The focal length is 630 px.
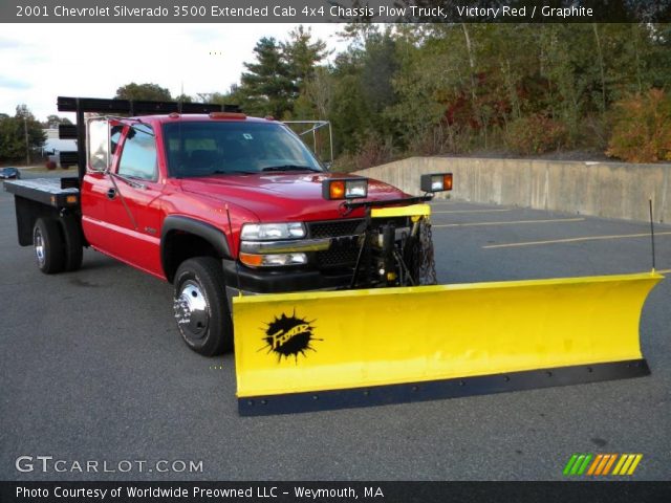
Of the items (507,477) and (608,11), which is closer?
(507,477)

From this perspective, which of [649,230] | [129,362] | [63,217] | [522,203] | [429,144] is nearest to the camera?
[129,362]

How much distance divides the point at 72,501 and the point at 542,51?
18251 mm

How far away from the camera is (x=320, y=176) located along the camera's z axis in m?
5.45

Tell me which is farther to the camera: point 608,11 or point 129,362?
point 608,11

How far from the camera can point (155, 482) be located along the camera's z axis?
311 cm

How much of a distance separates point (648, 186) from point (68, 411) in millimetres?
12170

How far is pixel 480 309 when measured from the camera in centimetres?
409

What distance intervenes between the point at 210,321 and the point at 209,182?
1156 millimetres

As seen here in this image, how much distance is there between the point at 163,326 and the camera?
18.7 feet

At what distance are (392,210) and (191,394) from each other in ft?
6.14

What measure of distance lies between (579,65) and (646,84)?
7.38ft

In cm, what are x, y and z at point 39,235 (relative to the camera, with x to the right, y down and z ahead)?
(-379, -21, 802)

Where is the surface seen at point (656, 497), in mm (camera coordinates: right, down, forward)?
(1494, 1143, 2910)

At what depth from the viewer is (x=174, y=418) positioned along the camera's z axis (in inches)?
150

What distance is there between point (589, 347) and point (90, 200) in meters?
5.15

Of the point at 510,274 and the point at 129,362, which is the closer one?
the point at 129,362

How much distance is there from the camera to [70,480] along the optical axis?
10.3ft

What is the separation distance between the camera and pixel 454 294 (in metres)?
3.97

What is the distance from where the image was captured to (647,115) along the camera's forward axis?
13.4 m

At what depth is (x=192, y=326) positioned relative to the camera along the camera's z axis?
4.85 meters

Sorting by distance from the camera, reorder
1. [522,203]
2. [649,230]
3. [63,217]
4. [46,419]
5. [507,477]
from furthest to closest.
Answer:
[522,203] > [649,230] > [63,217] > [46,419] > [507,477]

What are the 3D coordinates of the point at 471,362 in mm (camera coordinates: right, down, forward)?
(894, 728, 4121)
